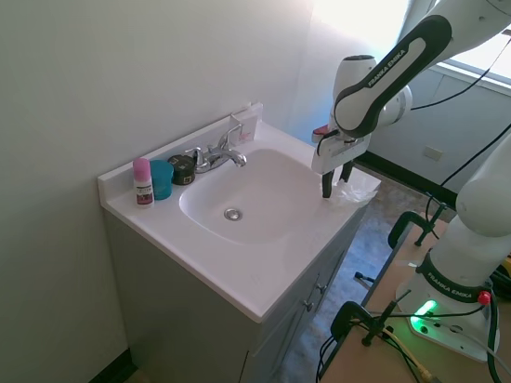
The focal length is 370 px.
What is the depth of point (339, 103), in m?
0.730
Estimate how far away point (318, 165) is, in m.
0.873
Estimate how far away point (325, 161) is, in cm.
86.2
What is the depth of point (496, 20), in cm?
55.8
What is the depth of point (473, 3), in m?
0.553
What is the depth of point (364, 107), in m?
0.693
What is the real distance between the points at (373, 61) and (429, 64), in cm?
18.0
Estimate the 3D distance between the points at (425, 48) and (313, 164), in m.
0.347
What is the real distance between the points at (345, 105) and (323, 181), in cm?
26.3
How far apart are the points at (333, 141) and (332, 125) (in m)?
0.042
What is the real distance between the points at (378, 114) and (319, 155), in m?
0.190
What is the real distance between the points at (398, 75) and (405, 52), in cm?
3.8
